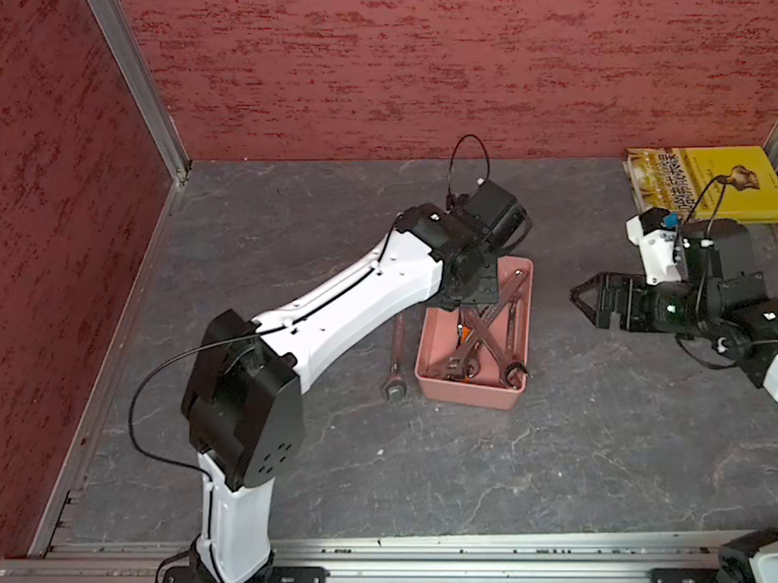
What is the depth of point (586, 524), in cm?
81.8
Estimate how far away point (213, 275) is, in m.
1.06
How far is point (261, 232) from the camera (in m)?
1.13
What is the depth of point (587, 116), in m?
1.18
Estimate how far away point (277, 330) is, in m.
0.50
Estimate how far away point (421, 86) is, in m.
1.12
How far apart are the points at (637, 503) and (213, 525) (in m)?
0.55
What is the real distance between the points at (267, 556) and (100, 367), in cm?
52.9
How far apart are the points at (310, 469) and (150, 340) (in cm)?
34.9
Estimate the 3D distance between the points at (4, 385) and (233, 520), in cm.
43.2
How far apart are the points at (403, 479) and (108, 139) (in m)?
0.73
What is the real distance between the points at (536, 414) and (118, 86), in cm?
88.5
